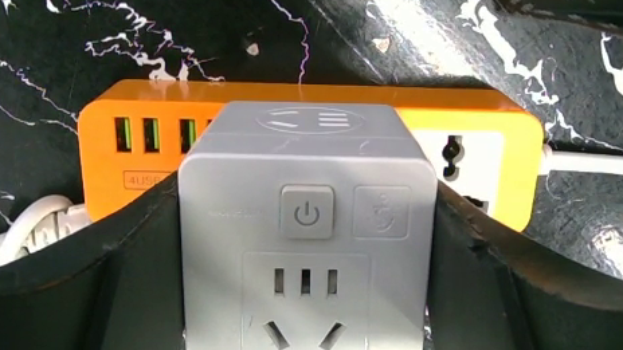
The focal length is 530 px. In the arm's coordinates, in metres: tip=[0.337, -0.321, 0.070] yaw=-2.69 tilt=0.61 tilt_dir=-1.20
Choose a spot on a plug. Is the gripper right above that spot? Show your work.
Plug: at (308, 197)
Spot straight below the gripper: (310, 189)
Error right in the image ≈ -0.002 m
Error up in the image ≈ 0.011 m
Image right, in the arm's axes = (cos(yaw), sin(yaw)) = (cos(-2.69), sin(-2.69)) = (-0.900, -0.436)
Image up, in the arm's axes = (-sin(yaw), cos(yaw)) = (0.436, -0.900)
Move = error right × image right + error up × image up = -0.002 × (-0.900, -0.436) + 0.011 × (0.436, -0.900) = (0.007, -0.009) m
New position = tip + move = (0.337, -0.321) + (0.007, -0.009) = (0.344, -0.330) m
Distance to move = √(0.007² + (-0.009)²) = 0.011 m
Lined up (within 0.02 m)? 0.011 < 0.02, so yes
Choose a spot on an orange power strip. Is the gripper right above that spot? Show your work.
Orange power strip: at (137, 130)
Spot straight below the gripper: (310, 189)
Error right in the image ≈ -0.057 m
Error up in the image ≈ 0.009 m
Image right, in the arm's axes = (cos(yaw), sin(yaw)) = (cos(-2.69), sin(-2.69)) = (-0.900, -0.436)
Image up, in the arm's axes = (-sin(yaw), cos(yaw)) = (0.436, -0.900)
Move = error right × image right + error up × image up = -0.057 × (-0.900, -0.436) + 0.009 × (0.436, -0.900) = (0.055, 0.017) m
New position = tip + move = (0.337, -0.321) + (0.055, 0.017) = (0.392, -0.304) m
Distance to move = √(0.055² + 0.017²) = 0.058 m
Lined up (within 0.02 m)? 0.058 ≥ 0.02, so no
